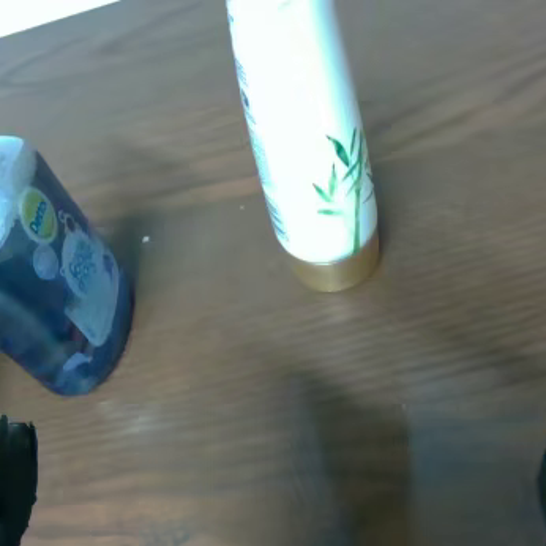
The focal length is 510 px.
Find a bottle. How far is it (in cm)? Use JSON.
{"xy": [299, 101], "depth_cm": 17.2}
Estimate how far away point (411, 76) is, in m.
0.342
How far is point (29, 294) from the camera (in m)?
0.202
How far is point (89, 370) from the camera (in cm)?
24.1
